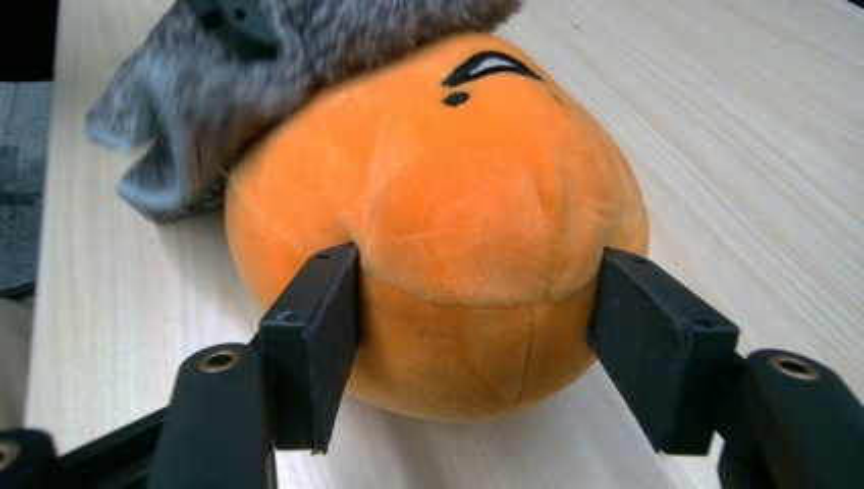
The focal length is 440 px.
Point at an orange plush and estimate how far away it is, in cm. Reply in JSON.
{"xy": [443, 164], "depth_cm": 8.8}
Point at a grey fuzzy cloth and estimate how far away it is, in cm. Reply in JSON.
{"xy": [196, 100], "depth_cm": 11.3}
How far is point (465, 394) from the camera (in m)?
0.093
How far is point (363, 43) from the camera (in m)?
0.098
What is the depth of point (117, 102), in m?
0.151
